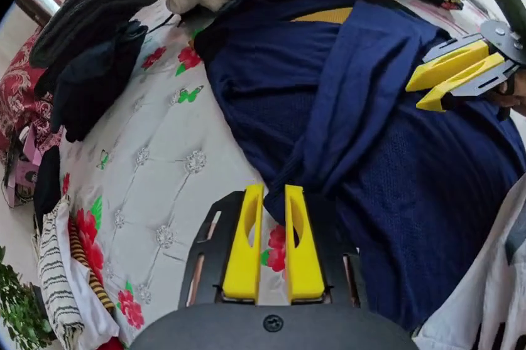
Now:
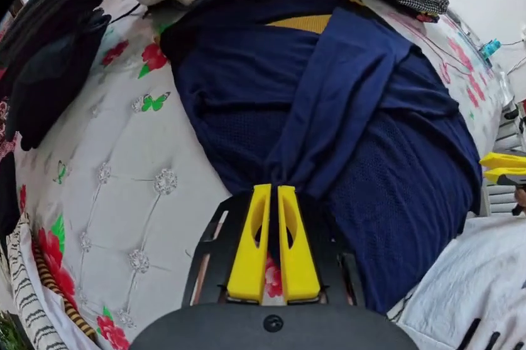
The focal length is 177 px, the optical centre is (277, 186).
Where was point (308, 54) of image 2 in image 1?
[331, 41]
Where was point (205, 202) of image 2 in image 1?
[229, 178]
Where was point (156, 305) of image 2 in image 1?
[173, 282]
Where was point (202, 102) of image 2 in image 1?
[230, 89]
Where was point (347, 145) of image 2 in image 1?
[376, 121]
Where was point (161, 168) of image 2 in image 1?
[192, 150]
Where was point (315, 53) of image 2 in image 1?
[338, 40]
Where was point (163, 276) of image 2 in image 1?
[184, 252]
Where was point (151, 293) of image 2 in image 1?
[171, 269]
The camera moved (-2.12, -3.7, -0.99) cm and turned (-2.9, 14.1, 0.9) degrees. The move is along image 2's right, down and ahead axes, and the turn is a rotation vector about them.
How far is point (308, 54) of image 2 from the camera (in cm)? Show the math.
Same point in image 1: (331, 41)
Lens distortion: too large to triangulate
Estimated depth ≈ 24.4 cm
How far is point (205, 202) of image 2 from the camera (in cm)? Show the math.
Same point in image 1: (229, 178)
Lens distortion: small
Without the rotation = (229, 178) rotated by (2.9, -14.1, -0.9) degrees = (177, 169)
Parallax in y = 169 - 202 = -33 px
Pixels from centre = 169 - 186 = -17 px
Depth = (focal length × move down - pixels from centre × move ahead) / parallax = (177 × (-3.7) - (-17) × (-0.99)) / (-33) = (-654.9 - 16.83) / (-33) = -671.73 / (-33) = 20.4 cm
